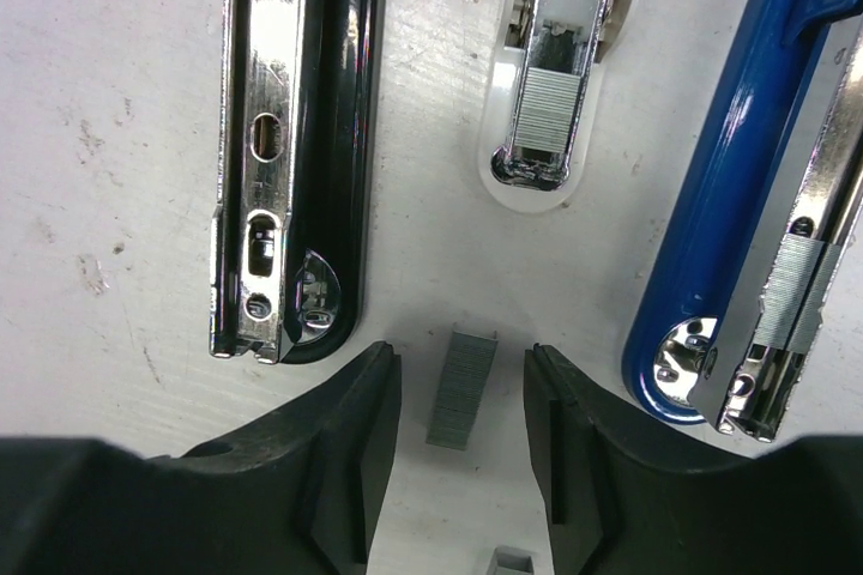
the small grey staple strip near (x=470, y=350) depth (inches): 6.0
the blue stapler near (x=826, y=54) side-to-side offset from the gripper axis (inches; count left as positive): -3.1
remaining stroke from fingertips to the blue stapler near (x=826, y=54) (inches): 1.1
